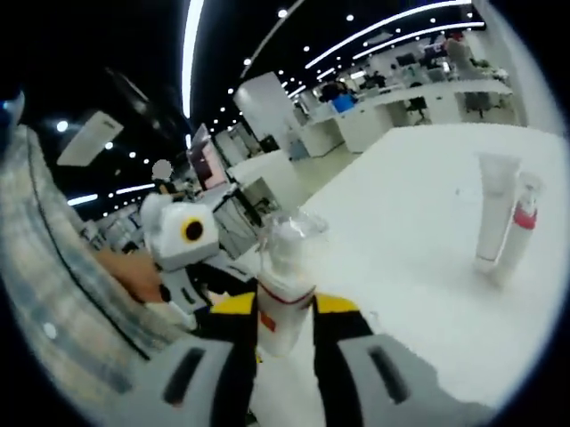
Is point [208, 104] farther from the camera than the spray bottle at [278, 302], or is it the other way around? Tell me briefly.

Of point [208, 104] and the spray bottle at [278, 302], the camera is farther from point [208, 104].

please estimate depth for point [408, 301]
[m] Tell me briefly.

The estimated depth of point [408, 301] from the camera is 0.213 m.

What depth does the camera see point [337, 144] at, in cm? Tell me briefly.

Point [337, 144] has a depth from the camera of 369.3 cm.

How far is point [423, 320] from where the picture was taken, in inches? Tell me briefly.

Point [423, 320] has a depth from the camera of 6.8 in.

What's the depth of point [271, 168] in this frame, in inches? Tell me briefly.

Point [271, 168] sits 79.7 in from the camera.

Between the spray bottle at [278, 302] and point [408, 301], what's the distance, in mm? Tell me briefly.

The vector from the spray bottle at [278, 302] to point [408, 301] has a length of 239 mm.

